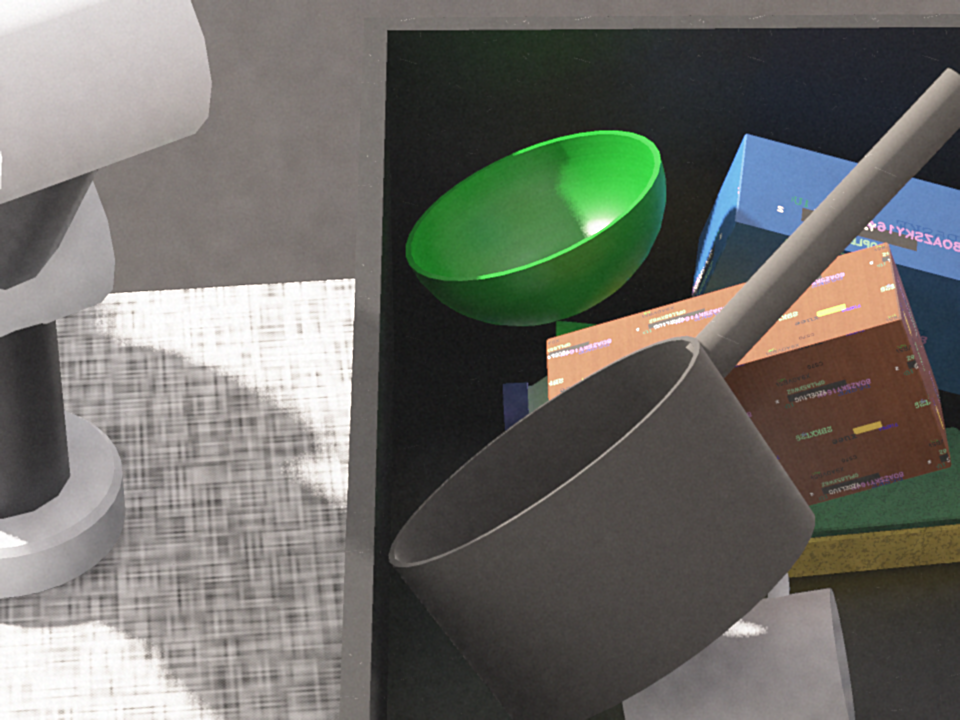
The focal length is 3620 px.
1. Work out how far the spot at (668, 210) is from the camera's viewpoint. Report lengths in feet. Just the number.
6.5
2. Give me the range from the camera to the pot at pixel (651, 500). Report lengths in feet. Just the number.
5.1
3. Give me the range from the camera to the bowl at pixel (539, 224). Report lengths in feet. Just the number.
6.3
4. Estimate the distance between the camera and the spot at (594, 60). Report lengths in feet. Just the number.
6.3
